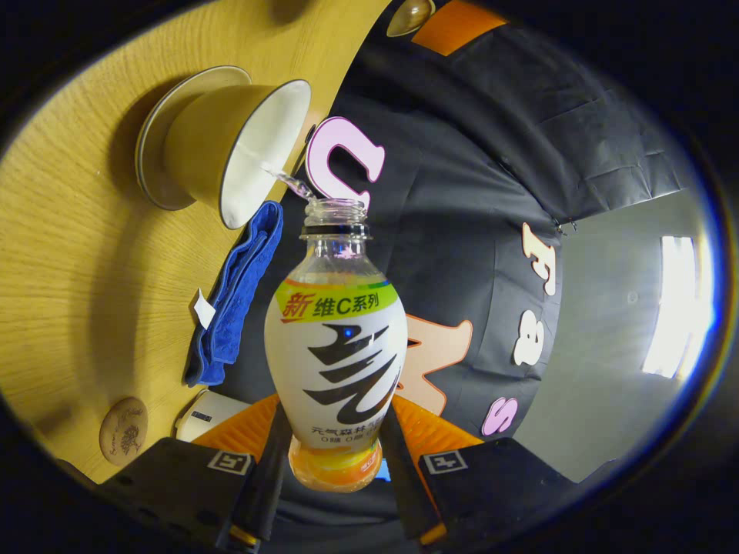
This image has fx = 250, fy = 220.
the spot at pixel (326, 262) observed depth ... 0.095 metres
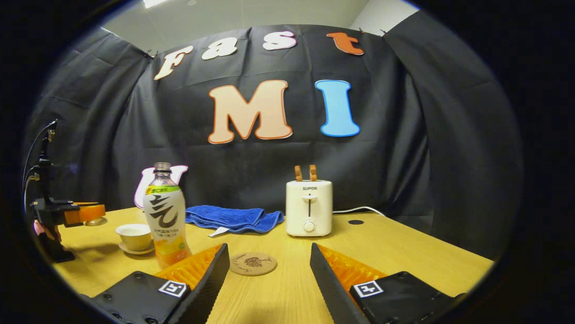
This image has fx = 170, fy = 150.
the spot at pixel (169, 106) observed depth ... 0.797 metres
